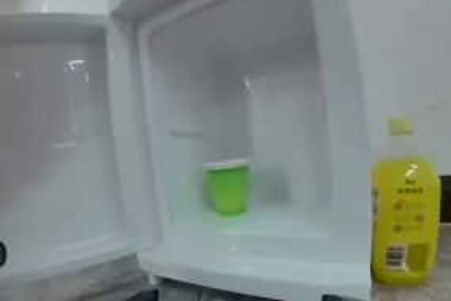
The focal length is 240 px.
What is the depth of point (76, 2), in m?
0.251
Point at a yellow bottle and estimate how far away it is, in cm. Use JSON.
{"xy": [405, 211], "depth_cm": 23.5}
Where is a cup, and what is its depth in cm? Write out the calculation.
Pixel: (228, 187)
Edges: (208, 187), (249, 187)
Size in pixels = 249 − 208 = 41 px
Actual size ≈ 6.3 cm
Distance from the camera = focal length × actual size ÷ size in pixels = 240 × 6.3 ÷ 41 = 36.9 cm
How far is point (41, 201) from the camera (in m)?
0.266
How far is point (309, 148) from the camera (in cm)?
38.7
